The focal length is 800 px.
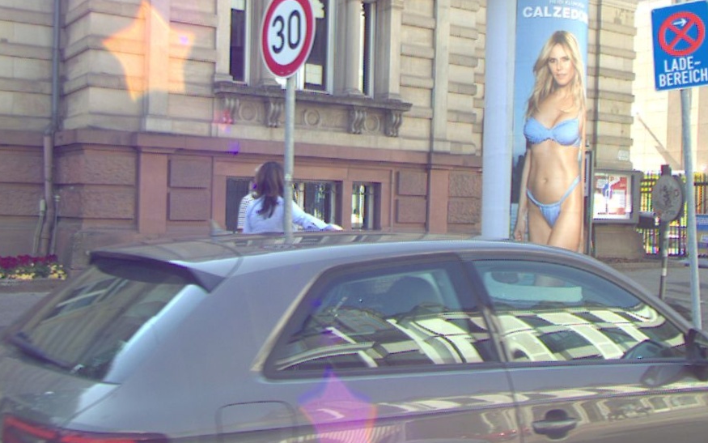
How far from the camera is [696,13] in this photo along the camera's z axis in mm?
6337

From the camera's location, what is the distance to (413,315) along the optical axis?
9.31 ft

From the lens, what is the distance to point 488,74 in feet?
32.0

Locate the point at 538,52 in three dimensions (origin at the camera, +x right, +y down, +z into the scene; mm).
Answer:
(2093, -1868, 9426)

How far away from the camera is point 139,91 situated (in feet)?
36.7

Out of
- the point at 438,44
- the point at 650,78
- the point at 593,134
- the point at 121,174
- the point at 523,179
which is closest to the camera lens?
the point at 650,78

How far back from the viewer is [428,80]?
46.5ft

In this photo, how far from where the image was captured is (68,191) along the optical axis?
35.8 ft

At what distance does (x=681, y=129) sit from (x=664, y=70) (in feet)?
83.8

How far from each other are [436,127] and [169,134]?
5.16 metres

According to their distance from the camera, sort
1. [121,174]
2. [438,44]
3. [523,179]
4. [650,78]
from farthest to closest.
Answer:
[438,44]
[121,174]
[523,179]
[650,78]

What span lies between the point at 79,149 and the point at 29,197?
146 centimetres

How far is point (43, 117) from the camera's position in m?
11.6

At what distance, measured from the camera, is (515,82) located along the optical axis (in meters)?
9.52

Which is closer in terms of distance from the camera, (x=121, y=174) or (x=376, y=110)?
(x=121, y=174)

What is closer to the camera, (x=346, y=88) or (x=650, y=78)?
(x=650, y=78)

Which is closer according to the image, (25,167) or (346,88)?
(25,167)

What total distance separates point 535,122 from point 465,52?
18.7 ft

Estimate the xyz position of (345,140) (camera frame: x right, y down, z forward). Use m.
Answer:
(-0.16, -1.27, 13.07)

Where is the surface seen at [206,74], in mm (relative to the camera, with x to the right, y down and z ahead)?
(-2205, -2092, 11704)

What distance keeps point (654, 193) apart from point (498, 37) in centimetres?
329

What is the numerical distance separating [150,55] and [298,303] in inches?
375

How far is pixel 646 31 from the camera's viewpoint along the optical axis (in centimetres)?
650
